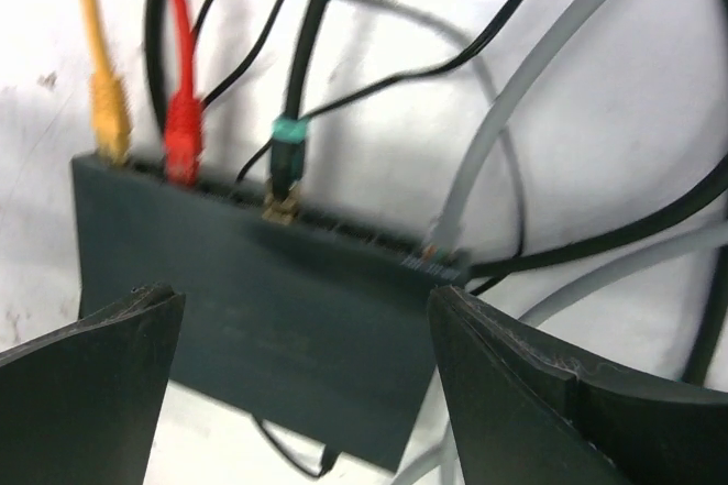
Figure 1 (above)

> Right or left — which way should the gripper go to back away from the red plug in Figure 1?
Right.
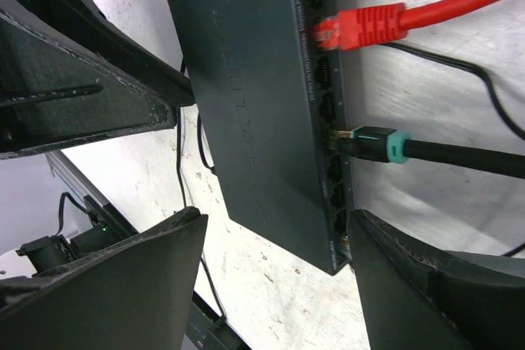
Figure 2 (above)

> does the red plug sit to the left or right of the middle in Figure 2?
Right.
